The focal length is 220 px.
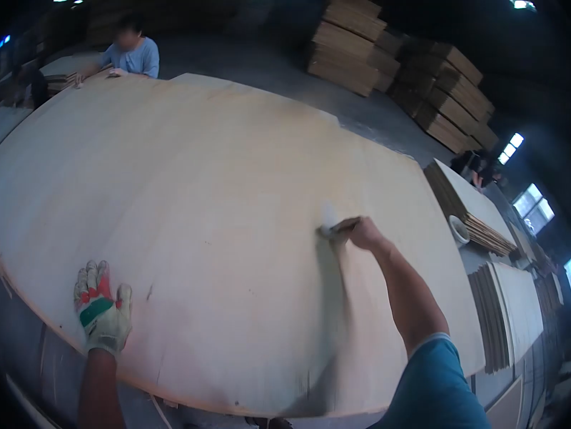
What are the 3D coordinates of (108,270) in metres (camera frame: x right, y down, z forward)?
(-0.367, 0.118, 0.332)

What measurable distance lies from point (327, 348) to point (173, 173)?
56.7cm

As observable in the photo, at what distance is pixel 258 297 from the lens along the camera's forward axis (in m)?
0.434

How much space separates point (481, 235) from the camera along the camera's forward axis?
6.933ft

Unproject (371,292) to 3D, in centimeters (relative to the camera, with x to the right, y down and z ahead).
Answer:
(22.4, 20.8, 52.1)

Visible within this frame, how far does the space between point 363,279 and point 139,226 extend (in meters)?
0.578

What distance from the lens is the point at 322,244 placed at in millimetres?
591

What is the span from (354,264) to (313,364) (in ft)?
0.962

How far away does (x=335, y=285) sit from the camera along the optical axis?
0.513m

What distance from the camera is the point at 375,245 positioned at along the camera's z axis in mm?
468

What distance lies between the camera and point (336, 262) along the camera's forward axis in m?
0.565

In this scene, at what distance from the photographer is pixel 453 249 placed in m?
0.805

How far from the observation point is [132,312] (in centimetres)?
31.6

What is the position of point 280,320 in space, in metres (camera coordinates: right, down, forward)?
(-0.011, 0.219, 0.416)

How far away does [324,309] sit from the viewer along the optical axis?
46.2cm
